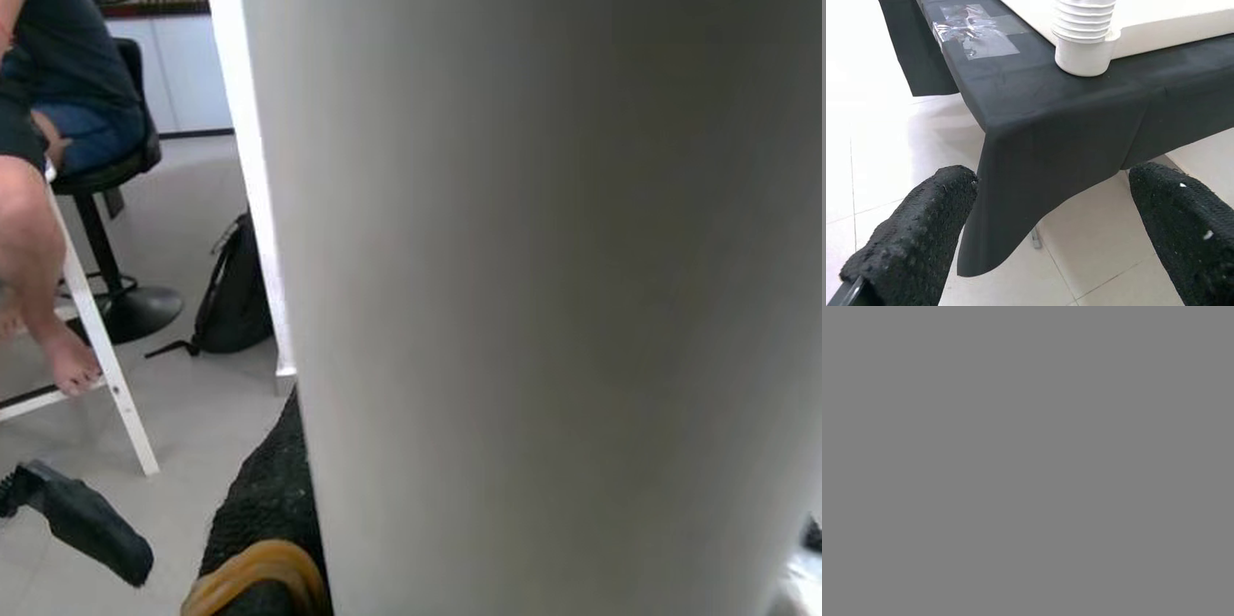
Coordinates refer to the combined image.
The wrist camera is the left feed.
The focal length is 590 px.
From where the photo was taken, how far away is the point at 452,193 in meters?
0.04

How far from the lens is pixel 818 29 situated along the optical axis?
0.117 feet

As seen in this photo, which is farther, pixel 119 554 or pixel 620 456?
pixel 119 554

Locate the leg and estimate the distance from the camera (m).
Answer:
(542, 286), 0.041 m

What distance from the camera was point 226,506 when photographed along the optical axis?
68 millimetres

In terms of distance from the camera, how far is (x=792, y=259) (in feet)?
0.13

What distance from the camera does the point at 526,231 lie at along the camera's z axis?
4.0cm

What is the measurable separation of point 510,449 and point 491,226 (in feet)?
0.06

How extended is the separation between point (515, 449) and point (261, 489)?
0.04m

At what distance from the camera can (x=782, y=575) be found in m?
0.06

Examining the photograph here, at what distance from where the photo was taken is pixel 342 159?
43mm

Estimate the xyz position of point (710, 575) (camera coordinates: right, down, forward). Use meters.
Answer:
(0.025, 0.023, 0.050)

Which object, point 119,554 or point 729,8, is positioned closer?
point 729,8

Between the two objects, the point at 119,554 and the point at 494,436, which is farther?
the point at 119,554

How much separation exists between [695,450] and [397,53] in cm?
3.6

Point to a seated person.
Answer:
(16, 170)

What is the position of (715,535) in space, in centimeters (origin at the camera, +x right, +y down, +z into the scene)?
(2.5, 1.9, 4.8)

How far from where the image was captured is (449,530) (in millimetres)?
50
